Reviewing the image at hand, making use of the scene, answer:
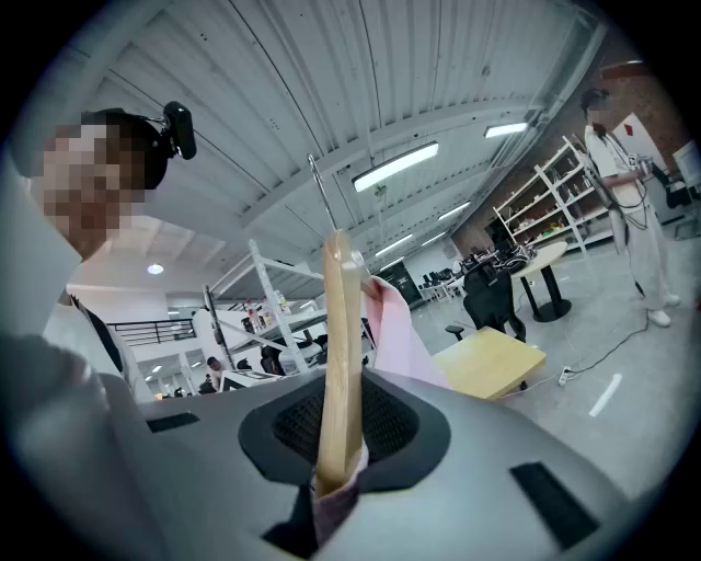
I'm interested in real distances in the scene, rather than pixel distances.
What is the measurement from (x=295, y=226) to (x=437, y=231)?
12.798 feet

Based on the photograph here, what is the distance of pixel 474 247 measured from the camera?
4.194 meters

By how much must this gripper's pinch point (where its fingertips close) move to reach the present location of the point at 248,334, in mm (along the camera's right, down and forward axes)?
(-591, 259, 746)

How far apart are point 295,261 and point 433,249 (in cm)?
402.1

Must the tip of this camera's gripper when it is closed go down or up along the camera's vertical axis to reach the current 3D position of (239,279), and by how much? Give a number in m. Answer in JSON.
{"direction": "up", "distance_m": 0.062}

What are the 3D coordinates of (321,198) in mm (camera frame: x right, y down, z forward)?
(-399, -1114, 2090)

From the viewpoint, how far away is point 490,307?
3.404ft

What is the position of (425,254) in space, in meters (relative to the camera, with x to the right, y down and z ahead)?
(2.266, -0.806, 4.764)

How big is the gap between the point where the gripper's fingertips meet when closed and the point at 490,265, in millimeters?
1425

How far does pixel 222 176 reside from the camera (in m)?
1.158

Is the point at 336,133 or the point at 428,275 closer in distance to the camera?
the point at 336,133

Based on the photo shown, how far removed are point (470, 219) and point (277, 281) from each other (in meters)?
5.337

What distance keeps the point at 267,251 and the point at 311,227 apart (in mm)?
793

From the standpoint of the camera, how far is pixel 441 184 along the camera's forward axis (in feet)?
9.391

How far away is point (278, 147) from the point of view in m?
1.201

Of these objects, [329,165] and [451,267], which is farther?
[451,267]

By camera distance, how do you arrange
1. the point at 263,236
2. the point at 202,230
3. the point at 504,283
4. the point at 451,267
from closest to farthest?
the point at 504,283
the point at 202,230
the point at 263,236
the point at 451,267

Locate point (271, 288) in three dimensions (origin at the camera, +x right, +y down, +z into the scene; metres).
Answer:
(-0.450, 0.042, 0.881)

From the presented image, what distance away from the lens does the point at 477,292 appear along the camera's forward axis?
1.044 meters

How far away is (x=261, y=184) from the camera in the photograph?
1.467 metres

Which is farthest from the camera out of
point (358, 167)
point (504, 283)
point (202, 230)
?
point (358, 167)

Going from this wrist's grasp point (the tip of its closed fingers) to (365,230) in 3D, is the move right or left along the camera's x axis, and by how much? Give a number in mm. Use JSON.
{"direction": "right", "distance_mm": 288}

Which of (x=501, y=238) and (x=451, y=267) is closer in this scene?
(x=501, y=238)

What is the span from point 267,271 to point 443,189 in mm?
3524

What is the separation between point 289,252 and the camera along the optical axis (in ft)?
8.555

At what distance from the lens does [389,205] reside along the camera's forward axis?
300.2 cm

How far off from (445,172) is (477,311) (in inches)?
115.56
